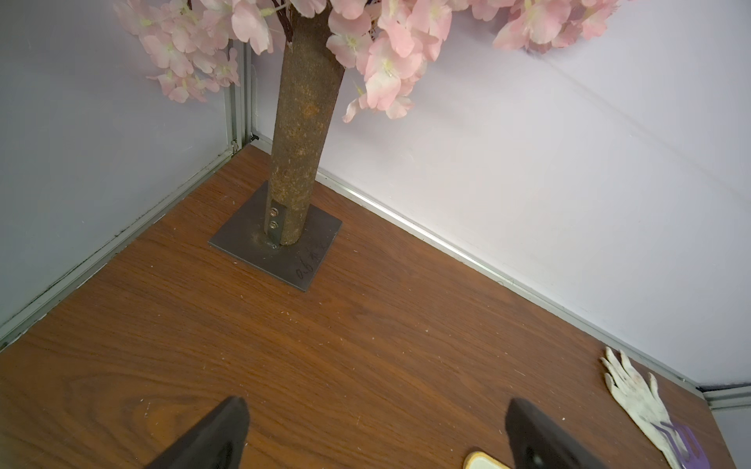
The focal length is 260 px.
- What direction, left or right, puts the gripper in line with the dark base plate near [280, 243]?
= left
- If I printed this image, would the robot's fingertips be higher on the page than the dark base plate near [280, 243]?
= no
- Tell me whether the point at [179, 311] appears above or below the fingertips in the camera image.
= above
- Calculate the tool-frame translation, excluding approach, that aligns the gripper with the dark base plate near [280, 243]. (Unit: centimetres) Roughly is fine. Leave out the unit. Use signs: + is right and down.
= (-14, 8)
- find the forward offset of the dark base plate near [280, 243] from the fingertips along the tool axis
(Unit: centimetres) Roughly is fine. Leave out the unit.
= 28
